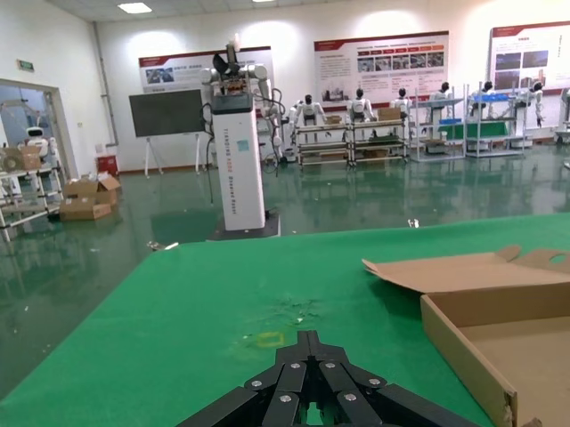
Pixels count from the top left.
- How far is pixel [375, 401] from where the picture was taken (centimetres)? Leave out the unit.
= 12.5
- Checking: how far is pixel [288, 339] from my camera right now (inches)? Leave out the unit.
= 20.1
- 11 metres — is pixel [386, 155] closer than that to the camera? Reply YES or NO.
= YES.
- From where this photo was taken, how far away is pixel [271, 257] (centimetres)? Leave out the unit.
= 79.5
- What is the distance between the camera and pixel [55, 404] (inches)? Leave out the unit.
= 16.7
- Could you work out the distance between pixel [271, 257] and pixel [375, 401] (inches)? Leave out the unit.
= 26.5
